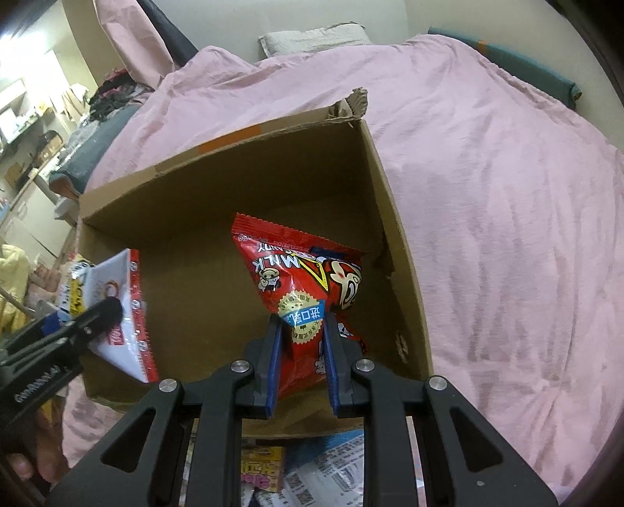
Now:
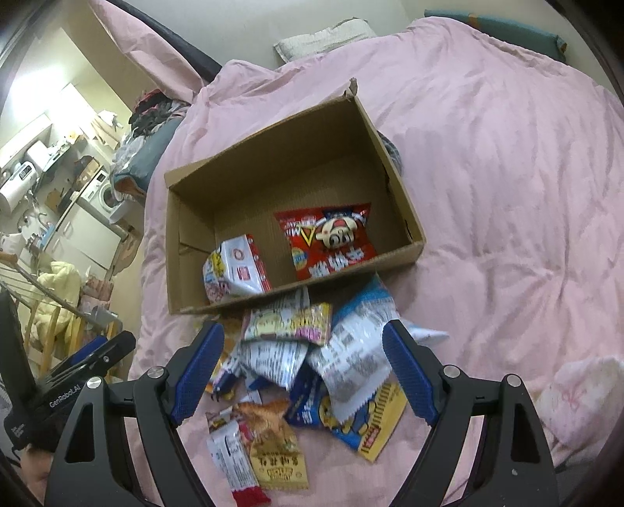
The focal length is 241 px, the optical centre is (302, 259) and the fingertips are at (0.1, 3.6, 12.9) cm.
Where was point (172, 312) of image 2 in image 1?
[90, 397]
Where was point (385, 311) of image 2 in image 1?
[356, 463]
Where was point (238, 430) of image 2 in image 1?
out of view
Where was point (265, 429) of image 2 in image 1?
out of view
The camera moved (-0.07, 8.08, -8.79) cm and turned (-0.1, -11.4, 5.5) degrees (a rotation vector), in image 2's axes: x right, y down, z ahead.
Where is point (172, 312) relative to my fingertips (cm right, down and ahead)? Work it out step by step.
Same point in image 1: (90, 397)
Lens distortion: too large to triangulate
Depth ≈ 24.9 cm
Right of the camera ≈ -15.3 cm
Down from the camera ≈ 6.2 cm
From the fingertips = (right, down, depth) − fingertips = (-15.3, 6.2, 24.9) − (0.1, 3.6, 12.9) = (-15.4, 2.6, 12.0) cm
Between the fingers? no
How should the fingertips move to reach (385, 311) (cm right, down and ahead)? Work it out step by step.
Same point in image 1: (356, 463)
Lens distortion: too large to triangulate
Depth ≈ 18.7 cm
Right of the camera ≈ 6.8 cm
Down from the camera ≈ 4.2 cm
From the fingertips = (right, down, depth) − fingertips = (6.8, 4.2, 18.7) − (0.1, 3.6, 12.9) = (6.7, 0.6, 5.8) cm
Between the fingers? no
